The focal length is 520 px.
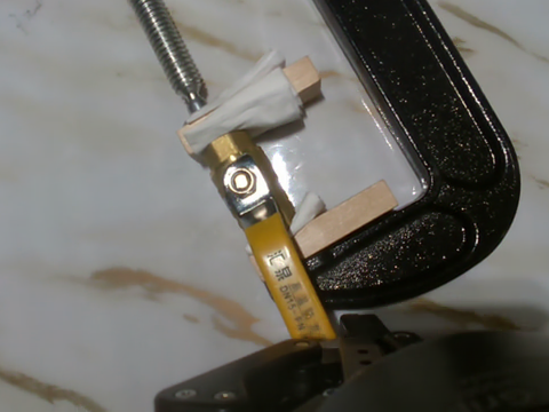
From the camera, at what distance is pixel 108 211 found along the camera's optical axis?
0.28 metres

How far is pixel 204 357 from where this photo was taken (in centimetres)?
27.3

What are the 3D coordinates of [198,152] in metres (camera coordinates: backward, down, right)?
(-0.239, -0.025, -0.035)

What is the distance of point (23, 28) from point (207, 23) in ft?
0.35

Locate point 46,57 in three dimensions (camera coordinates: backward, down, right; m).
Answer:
(-0.293, -0.084, -0.129)

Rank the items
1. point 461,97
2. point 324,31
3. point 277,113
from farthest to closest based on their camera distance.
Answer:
1. point 324,31
2. point 461,97
3. point 277,113

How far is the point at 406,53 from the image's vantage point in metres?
0.26

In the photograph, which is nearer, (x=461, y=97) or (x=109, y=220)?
(x=461, y=97)

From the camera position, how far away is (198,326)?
0.28 metres

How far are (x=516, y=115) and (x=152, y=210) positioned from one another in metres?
0.20

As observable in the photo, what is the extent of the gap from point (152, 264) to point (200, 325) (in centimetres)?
4.2

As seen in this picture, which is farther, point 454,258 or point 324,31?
point 324,31

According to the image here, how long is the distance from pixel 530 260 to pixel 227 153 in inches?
6.42

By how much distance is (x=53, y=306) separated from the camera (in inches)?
11.08

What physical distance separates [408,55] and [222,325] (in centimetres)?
16.9

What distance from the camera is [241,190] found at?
0.714 feet

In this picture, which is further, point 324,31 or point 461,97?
point 324,31

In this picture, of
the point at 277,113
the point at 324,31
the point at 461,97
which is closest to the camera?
the point at 277,113

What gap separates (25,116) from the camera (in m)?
0.29

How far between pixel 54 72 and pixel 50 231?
8.9 centimetres

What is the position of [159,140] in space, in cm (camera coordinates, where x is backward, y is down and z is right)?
(-28.4, -3.6, -6.3)

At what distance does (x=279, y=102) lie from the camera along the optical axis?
232 millimetres

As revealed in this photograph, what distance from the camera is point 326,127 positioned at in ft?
0.91
